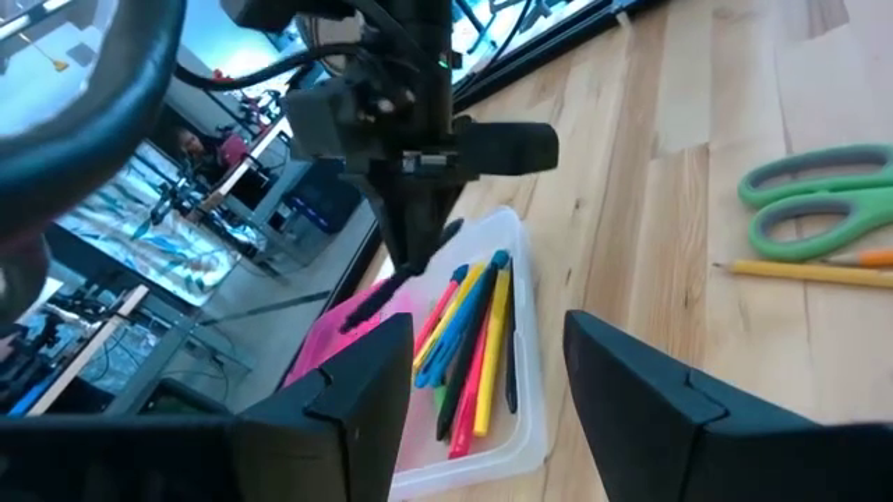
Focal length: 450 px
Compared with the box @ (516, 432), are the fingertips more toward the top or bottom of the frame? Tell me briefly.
The fingertips are nearer the top of the frame than the box @ (516, 432).
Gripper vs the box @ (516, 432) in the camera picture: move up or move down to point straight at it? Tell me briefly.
Down from the camera's view.
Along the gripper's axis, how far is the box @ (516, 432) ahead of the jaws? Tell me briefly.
Something like 10.3 cm.
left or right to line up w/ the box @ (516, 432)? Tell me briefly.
I'm going with right.
